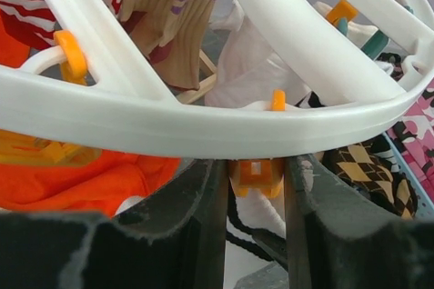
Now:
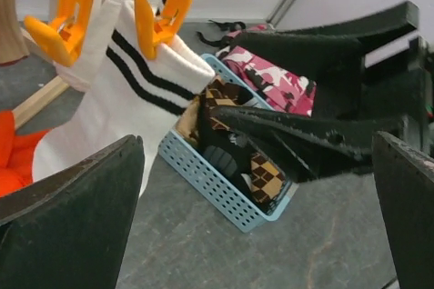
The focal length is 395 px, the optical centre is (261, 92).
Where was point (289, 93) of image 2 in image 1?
[432, 150]
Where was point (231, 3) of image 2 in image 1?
hidden
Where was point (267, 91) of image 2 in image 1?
[407, 142]
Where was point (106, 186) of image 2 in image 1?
on the gripper
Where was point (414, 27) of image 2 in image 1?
out of view
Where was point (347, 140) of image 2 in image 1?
out of view
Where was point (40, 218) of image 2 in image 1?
on the gripper
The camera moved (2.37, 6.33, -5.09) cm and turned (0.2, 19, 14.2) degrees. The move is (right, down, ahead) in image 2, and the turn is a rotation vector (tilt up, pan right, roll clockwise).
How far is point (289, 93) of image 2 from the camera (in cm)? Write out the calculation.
Same point in image 1: (432, 150)
Lens distortion: small
With the camera's turn undone = (432, 150) rotated by (-0.2, -19, -14.2) degrees = (301, 122)
Disparity in y = 122 - 93 = 29 px
Pixels from centre = 122 - 92 = 30 px
Depth = (focal length · move down - pixels from centre · move ahead) / disparity = (395 · 6.33 - 30 · (-5.09)) / 29 = (2500.35 - (-152.7)) / 29 = 2653.05 / 29 = 91.5 cm
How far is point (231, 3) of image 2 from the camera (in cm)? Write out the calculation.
Same point in image 1: hidden, so can't triangulate
Estimated depth ≈ 102.5 cm
